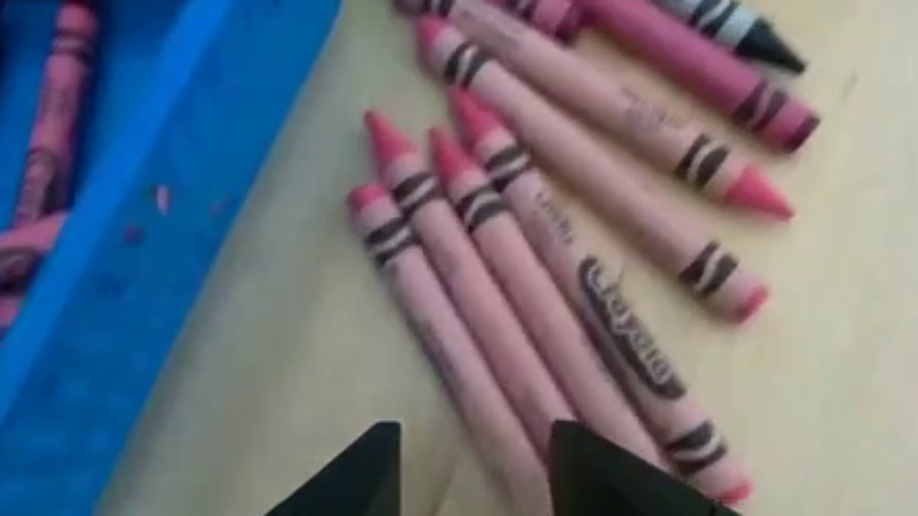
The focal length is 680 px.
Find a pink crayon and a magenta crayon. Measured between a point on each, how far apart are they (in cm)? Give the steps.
Pink crayon: pixel (535, 396), depth: about 11.8 cm
Magenta crayon: pixel (682, 427), depth: about 11.7 cm
Offset in the image plane: about 2.6 cm
Depth offset = 11.8 - 11.7 = 0.1 cm
Total distance = sqrt(offset in the image plane^2 + depth offset^2) = sqrt(2.6^2 + 0.1^2) = 2.6 cm
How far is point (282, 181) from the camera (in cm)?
13.4
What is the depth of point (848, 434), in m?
0.120
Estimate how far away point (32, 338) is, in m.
0.073
